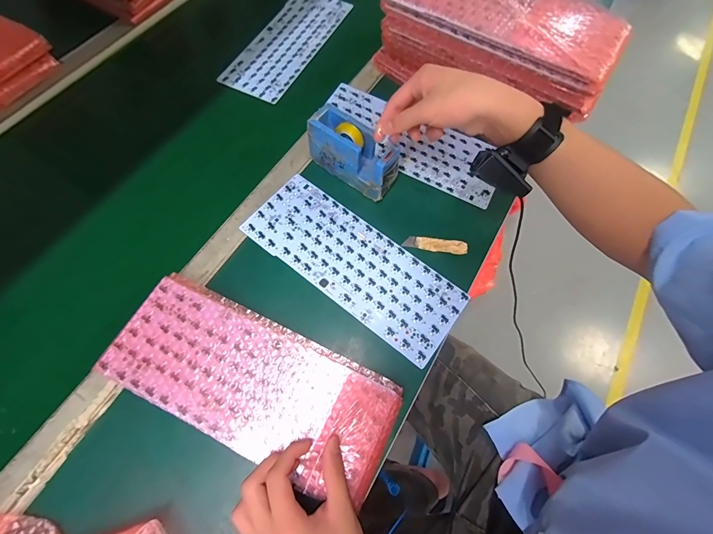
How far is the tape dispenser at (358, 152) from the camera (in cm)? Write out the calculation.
Edge pixels: (307, 120), (395, 180)
True size ≈ 15.3 cm
Apparent size = sqrt((395 - 307)^2 + (180 - 120)^2) = 107 px
Focal length ≈ 330 px
Distance from the camera = focal length * true size / apparent size = 330 * 15.3 / 107 = 47.2 cm
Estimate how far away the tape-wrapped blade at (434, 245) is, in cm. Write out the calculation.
Edge pixels: (404, 240), (468, 248)
True size ≈ 9.2 cm
Apparent size = sqrt((468 - 404)^2 + (248 - 240)^2) = 64 px
Distance from the camera = focal length * true size / apparent size = 330 * 9.2 / 64 = 47.4 cm
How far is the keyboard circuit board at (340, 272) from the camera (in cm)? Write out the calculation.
Edge pixels: (265, 201), (445, 338)
True size ≈ 31.3 cm
Apparent size = sqrt((445 - 265)^2 + (338 - 201)^2) = 226 px
Distance from the camera = focal length * true size / apparent size = 330 * 31.3 / 226 = 45.7 cm
